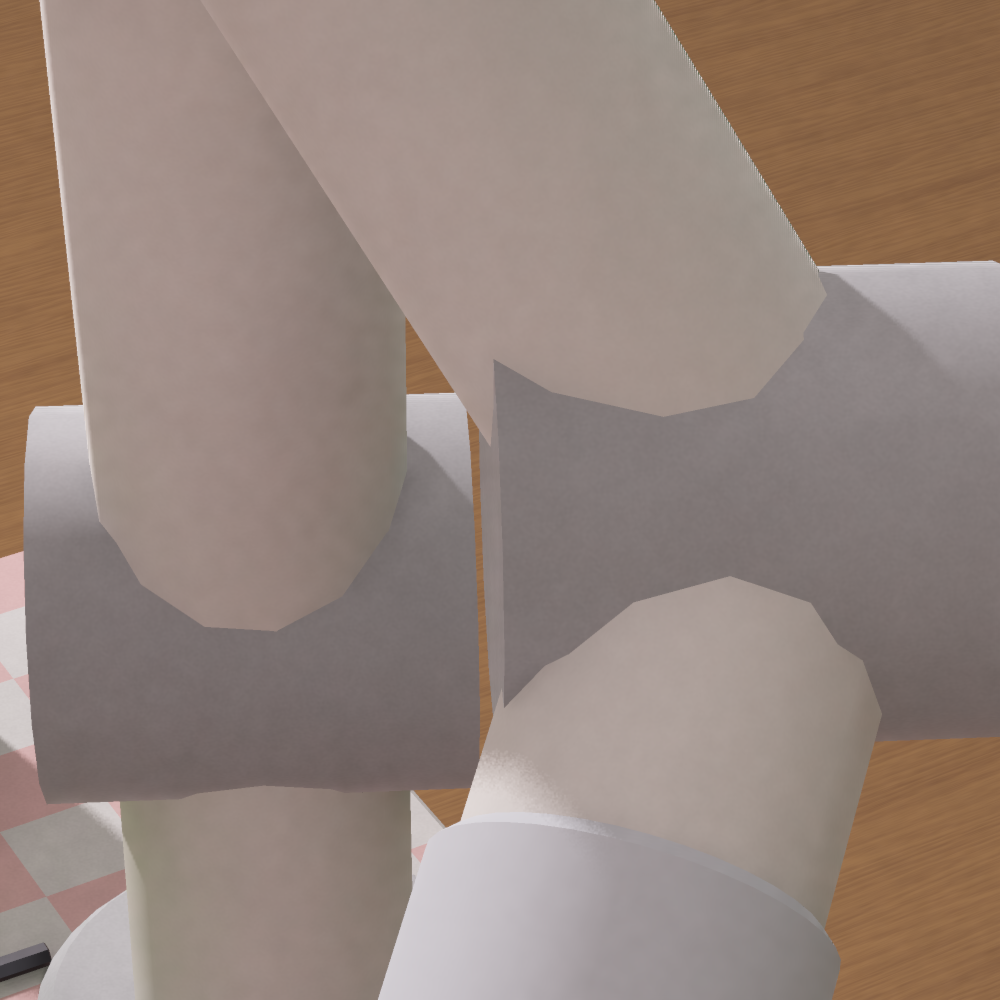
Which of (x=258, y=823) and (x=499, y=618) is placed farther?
(x=258, y=823)

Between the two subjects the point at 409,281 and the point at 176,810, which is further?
the point at 176,810

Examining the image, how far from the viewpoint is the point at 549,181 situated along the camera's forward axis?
22.59 inches

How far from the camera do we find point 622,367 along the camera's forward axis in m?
0.583

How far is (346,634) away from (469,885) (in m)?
0.147

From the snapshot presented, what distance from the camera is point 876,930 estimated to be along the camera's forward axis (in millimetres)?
2189

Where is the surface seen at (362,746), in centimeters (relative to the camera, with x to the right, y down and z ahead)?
(-2.7, 4.8, 72.6)

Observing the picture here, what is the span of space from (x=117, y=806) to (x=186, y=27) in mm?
358

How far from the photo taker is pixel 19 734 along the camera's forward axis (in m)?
0.942

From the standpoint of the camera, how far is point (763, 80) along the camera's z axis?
10.062ft

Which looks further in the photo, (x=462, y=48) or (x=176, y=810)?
(x=176, y=810)

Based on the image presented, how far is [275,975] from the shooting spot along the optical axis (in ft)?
2.517

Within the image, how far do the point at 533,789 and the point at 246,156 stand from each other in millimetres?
119

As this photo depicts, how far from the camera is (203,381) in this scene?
65.9 cm

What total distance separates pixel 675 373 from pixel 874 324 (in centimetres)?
3.5

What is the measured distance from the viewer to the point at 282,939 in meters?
0.763

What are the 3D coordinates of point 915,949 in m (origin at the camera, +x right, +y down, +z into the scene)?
(0.243, 0.263, 2.175)

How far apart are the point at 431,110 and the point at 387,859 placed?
23.9 cm

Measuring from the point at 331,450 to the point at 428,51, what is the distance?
13.0 cm

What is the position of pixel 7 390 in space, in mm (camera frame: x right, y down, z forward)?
(-354, -79, 2679)

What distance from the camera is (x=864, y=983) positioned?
215.1cm
